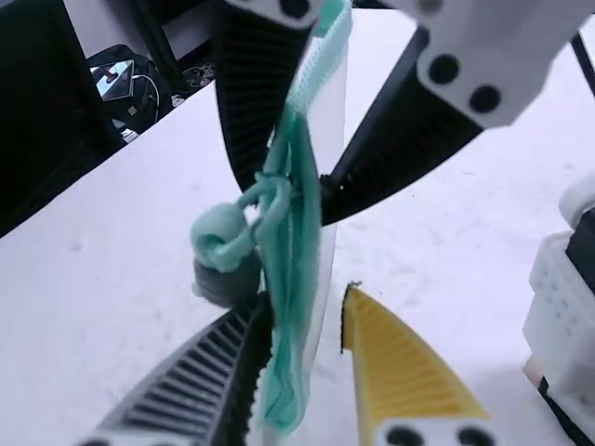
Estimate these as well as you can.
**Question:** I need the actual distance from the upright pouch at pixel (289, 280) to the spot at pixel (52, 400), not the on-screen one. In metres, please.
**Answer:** 0.279 metres

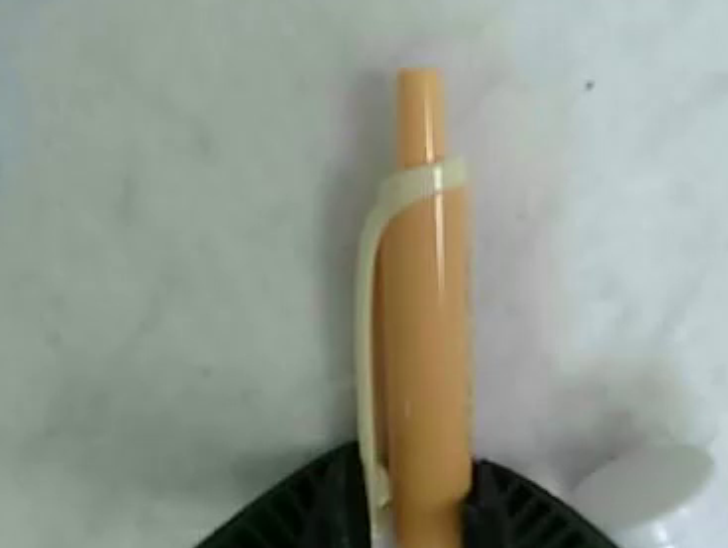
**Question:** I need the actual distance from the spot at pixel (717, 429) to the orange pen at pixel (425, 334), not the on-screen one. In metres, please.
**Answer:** 0.047 metres

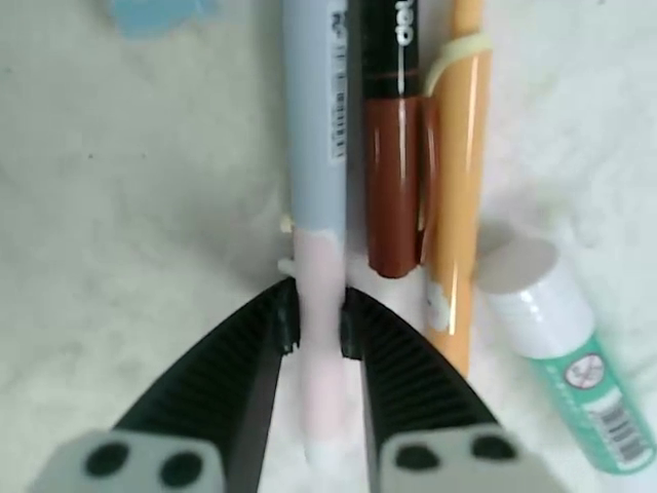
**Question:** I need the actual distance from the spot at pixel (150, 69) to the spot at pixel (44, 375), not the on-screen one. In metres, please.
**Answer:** 0.095 metres

